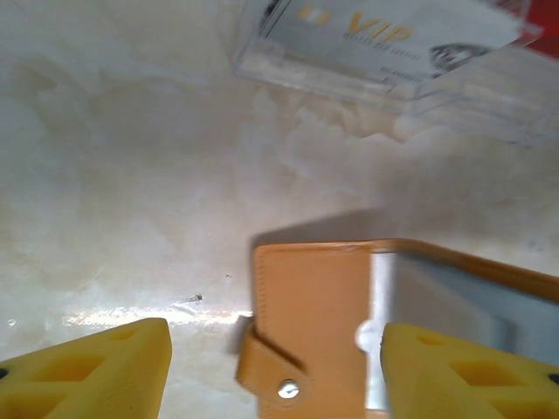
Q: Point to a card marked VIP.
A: [376, 35]
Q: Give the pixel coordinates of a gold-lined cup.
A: The camera can't see the gold-lined cup from here.
